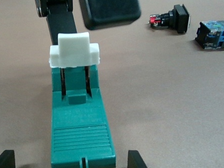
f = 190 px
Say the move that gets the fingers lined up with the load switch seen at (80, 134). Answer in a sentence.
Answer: For a straight-on approach to the load switch seen at (80, 134), shift the end effector 0.3 inches to the right and 1.2 inches up.
